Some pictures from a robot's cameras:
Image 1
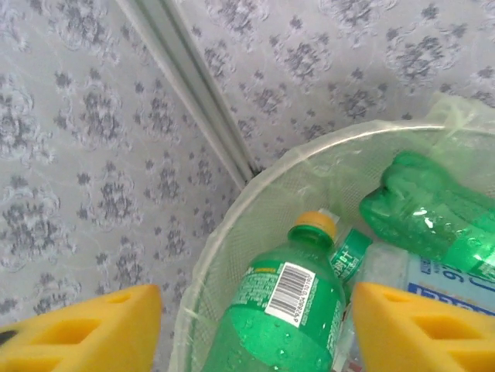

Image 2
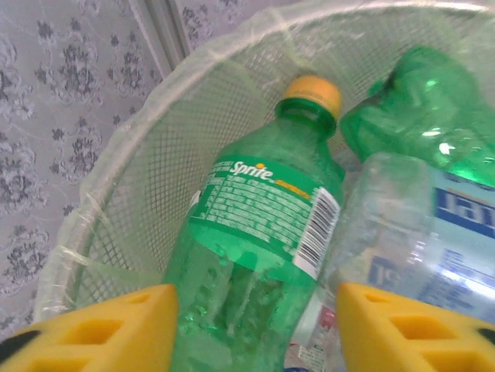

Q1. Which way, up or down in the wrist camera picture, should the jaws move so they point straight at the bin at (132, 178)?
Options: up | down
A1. up

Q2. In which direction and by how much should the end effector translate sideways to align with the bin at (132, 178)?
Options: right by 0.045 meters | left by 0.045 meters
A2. left by 0.045 meters

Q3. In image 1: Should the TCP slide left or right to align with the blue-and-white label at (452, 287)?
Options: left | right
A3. right

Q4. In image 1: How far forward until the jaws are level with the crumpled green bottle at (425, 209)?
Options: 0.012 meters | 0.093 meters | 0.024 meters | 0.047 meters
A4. 0.093 meters

